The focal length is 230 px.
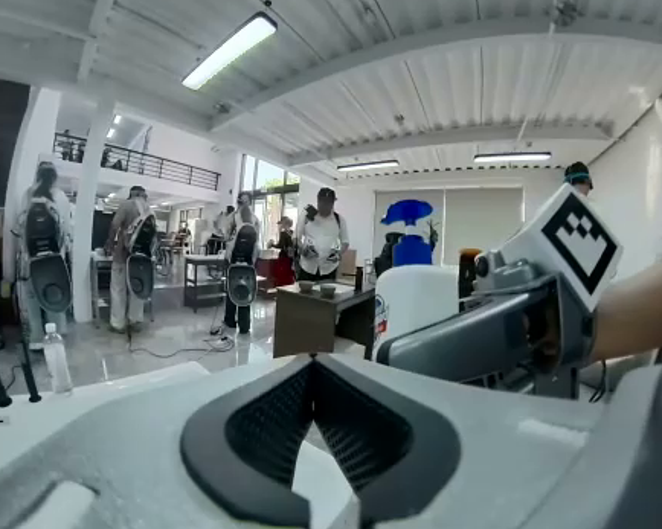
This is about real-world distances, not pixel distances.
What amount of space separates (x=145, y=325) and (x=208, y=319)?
2.529ft

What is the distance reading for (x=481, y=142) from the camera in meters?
2.704

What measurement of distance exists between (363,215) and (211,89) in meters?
3.757

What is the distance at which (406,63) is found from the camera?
169.7cm

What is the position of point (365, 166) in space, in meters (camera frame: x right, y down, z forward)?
(0.600, -1.660, 3.696)

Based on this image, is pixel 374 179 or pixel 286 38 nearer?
pixel 286 38

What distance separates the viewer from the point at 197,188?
5465mm

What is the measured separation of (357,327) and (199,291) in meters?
2.328

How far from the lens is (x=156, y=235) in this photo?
195.4 centimetres

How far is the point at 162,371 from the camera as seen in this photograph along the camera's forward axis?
700 millimetres

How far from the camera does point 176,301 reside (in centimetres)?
291.6

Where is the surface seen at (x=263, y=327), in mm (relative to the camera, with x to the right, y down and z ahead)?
(-841, 794, 2782)

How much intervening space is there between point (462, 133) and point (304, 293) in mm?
3204

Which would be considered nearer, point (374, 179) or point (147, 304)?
point (147, 304)

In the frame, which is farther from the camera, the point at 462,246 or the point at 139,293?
the point at 462,246

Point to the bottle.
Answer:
(417,293)

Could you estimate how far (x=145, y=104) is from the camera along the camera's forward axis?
1965mm

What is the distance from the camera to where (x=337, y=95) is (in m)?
2.324
